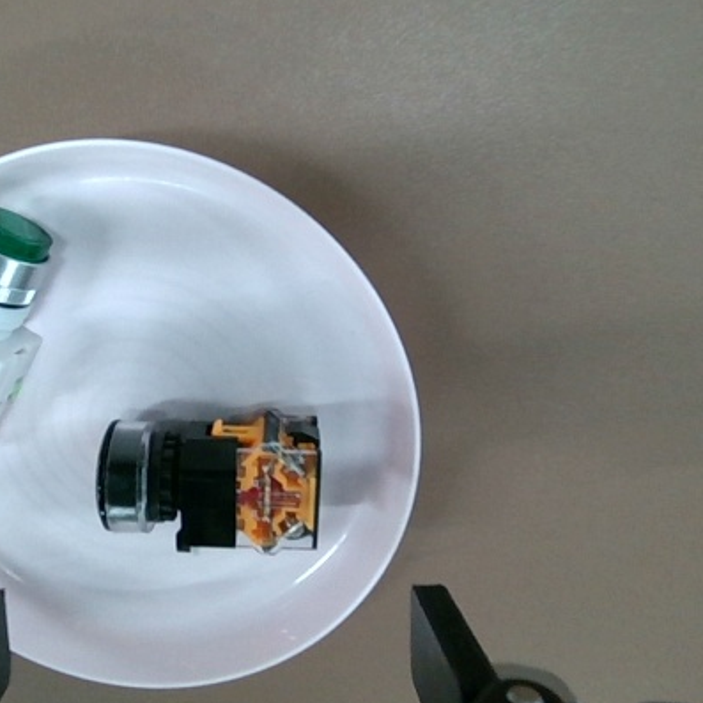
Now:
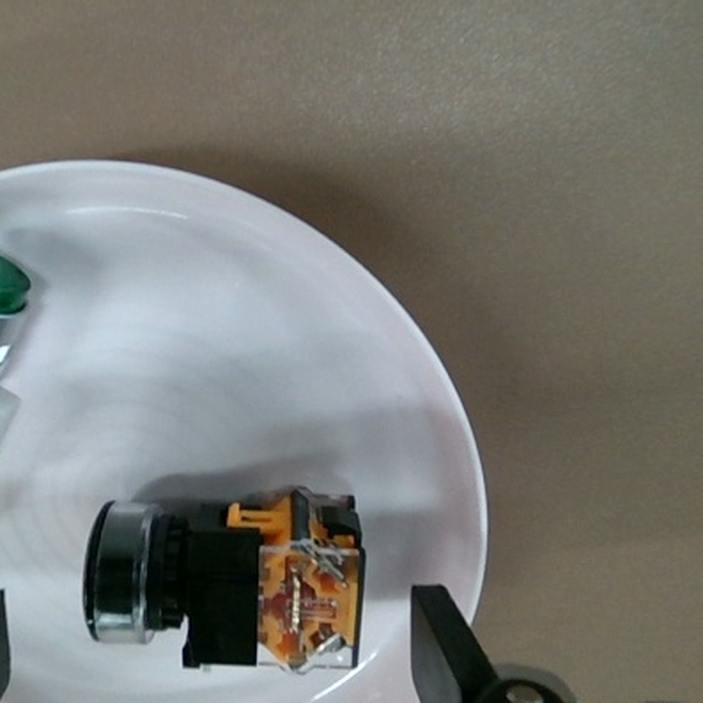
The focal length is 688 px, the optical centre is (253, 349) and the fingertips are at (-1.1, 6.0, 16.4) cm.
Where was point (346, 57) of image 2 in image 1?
[306, 55]
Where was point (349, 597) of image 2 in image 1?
[309, 490]
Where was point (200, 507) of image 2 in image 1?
[190, 423]
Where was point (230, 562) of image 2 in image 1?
[214, 462]
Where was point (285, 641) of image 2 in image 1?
[259, 528]
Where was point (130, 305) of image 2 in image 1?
[134, 260]
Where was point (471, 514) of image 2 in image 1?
[409, 432]
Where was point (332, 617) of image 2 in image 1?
[296, 506]
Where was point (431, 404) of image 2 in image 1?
[378, 342]
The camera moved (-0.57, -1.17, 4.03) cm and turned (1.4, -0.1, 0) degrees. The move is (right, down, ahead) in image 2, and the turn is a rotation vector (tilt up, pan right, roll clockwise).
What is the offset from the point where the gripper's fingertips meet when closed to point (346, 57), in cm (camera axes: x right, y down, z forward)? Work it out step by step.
Match in image 1: (306, 55)
Lens distortion: small
Without the rotation = (306, 55) rotated by (-1.4, 0.1, 0) degrees = (307, 75)
Shift in x = 307 - 346 = -39 px
Pixels from centre = 307 - 253 = 54 px
Depth = (focal length * move right - pixels from centre * move ahead) / shift = (688 * (-0.57) - 54 * 4.03) / (-39) = (-392.16 - 217.62) / (-39) = -609.78 / (-39) = 15.6 cm
Right of the camera = (x - centre x) * depth / focal length = (346 - 253) * 15.6 / 688 = 2.1 cm
Down from the camera = (y - centre y) * depth / focal length = (57 - 349) * 15.6 / 688 = -6.6 cm
From the fingertips = (right, down, depth) - fingertips = (2.1, -6.6, 15.6) - (-1.1, 6.0, 16.4) = (3.2, -12.6, -0.8) cm
Is that point where the fingertips would close? no
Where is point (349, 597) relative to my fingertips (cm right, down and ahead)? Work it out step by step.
Match in image 1: (309, 490)
Lens distortion: small
Without the rotation = (309, 490) rotated by (-1.4, 0.1, 0) degrees = (311, 508)
Shift in y = 508 - 597 = -89 px
Pixels from centre = 508 - 349 = 159 px
Depth = (focal length * move down - pixels from centre * move ahead) / shift = (688 * (-1.17) - 159 * 4.03) / (-89) = (-804.96 - 640.77) / (-89) = -1445.73 / (-89) = 16.2 cm
Right of the camera = (x - centre x) * depth / focal length = (349 - 253) * 16.2 / 688 = 2.3 cm
Down from the camera = (y - centre y) * depth / focal length = (597 - 349) * 16.2 / 688 = 5.8 cm
From the fingertips = (right, down, depth) - fingertips = (2.3, 5.8, 16.2) - (-1.1, 6.0, 16.4) = (3.4, -0.2, -0.2) cm
Is that point where the fingertips would close? maybe
